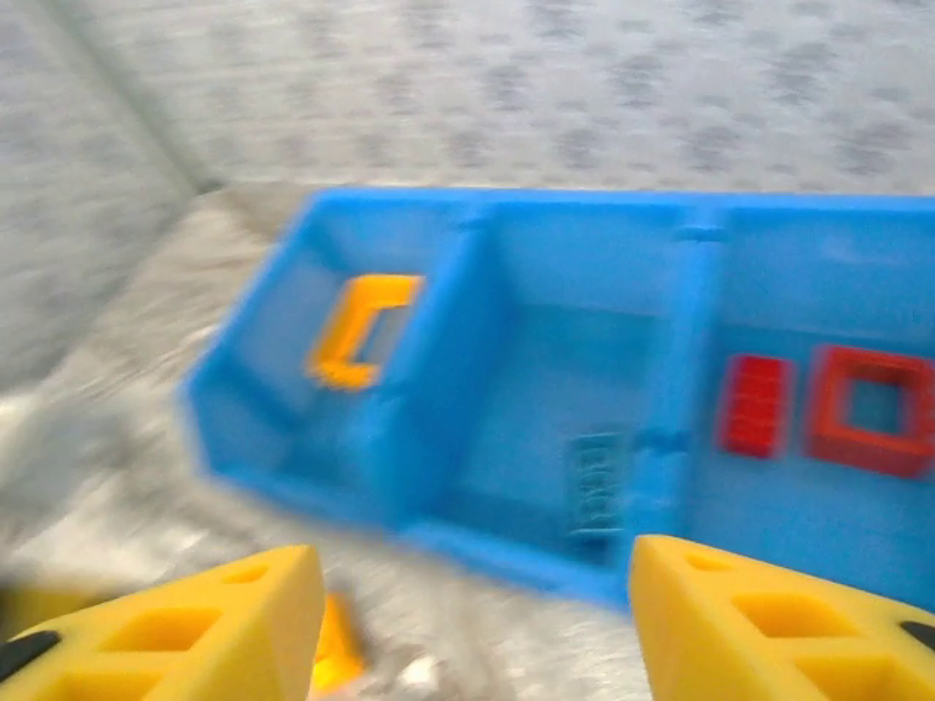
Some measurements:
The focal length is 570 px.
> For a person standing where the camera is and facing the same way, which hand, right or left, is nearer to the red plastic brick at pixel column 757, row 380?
right
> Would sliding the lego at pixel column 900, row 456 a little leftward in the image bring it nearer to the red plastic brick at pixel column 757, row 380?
yes
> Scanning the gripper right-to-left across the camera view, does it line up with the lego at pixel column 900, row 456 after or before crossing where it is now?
before
